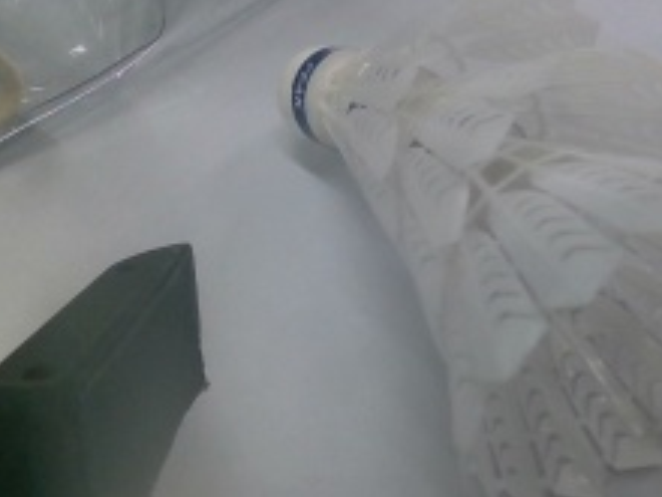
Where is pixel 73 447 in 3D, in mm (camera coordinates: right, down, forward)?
(-24, 19, 65)

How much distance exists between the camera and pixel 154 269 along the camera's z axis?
9.3 centimetres

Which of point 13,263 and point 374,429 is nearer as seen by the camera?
point 374,429

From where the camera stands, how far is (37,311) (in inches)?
6.83

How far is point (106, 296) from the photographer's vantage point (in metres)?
0.085

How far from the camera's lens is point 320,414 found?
134mm

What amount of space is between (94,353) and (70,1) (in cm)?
24.4

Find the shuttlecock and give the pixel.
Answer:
(510,221)

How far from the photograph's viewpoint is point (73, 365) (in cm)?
6.8

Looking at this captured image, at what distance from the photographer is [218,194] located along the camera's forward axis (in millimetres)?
182

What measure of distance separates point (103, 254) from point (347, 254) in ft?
0.222

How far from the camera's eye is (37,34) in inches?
10.28

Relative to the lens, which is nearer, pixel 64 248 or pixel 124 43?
pixel 64 248

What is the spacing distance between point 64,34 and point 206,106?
8.5cm

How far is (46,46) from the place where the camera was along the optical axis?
0.251m

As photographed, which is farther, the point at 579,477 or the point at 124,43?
the point at 124,43

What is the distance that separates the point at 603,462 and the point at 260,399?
0.069 meters

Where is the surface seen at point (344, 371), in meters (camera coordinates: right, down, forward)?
(0.003, 0.026, 0.139)
